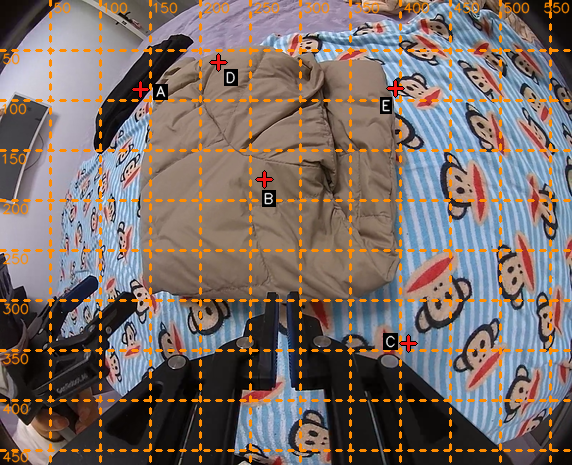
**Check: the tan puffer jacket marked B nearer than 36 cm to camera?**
yes

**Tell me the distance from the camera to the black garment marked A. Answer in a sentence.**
Seen from the camera, the black garment marked A lies at a depth of 45.2 cm.

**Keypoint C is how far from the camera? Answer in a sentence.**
In this image, the depth of keypoint C is roughly 18.3 cm.

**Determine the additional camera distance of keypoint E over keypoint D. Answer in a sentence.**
Taking keypoint D as the reference, keypoint E is farther away by 5.5 cm.

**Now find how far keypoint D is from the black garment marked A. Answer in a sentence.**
Measured point to point, the black garment marked A and keypoint D are 54.6 cm apart.

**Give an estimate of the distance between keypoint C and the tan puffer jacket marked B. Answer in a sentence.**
Measured in 3D, the distance from keypoint C to the tan puffer jacket marked B is 21.2 cm.

